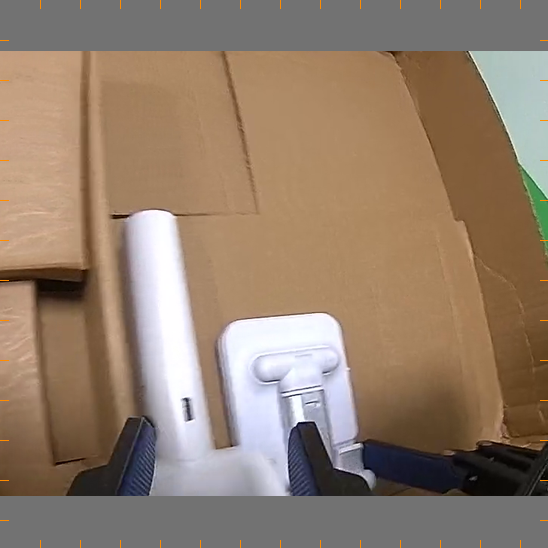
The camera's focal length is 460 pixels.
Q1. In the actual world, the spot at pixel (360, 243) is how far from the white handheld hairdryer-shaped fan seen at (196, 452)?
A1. ~0.162 m

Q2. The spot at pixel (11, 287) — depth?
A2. ~0.145 m

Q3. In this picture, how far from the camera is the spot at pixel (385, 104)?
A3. ~0.330 m

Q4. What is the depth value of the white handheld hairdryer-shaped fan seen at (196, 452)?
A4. ~0.159 m

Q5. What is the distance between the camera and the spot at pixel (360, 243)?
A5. ~0.273 m

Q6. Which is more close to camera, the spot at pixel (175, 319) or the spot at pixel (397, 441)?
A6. The spot at pixel (175, 319)

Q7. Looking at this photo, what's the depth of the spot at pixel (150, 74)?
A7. ~0.246 m

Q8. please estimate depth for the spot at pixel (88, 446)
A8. ~0.165 m

